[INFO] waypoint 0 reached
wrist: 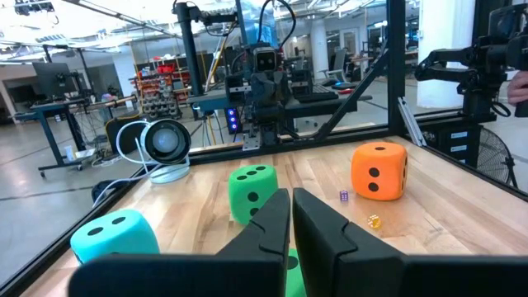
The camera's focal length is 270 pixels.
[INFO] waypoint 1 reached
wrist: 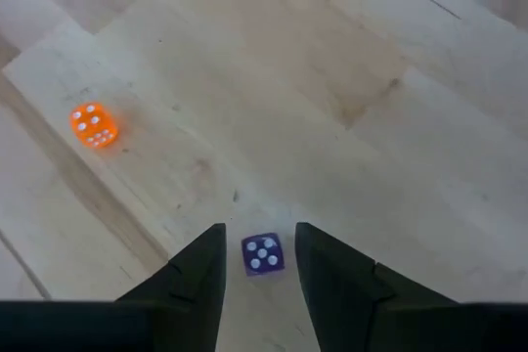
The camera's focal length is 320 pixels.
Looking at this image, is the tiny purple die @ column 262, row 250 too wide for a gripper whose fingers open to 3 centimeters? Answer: No
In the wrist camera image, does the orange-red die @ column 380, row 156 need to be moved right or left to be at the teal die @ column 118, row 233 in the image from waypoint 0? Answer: Left
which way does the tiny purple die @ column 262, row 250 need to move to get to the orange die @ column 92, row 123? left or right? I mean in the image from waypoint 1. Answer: Left
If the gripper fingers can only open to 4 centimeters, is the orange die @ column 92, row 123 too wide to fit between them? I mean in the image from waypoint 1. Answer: No
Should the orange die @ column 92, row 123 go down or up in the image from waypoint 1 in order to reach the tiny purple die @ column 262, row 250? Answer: Down
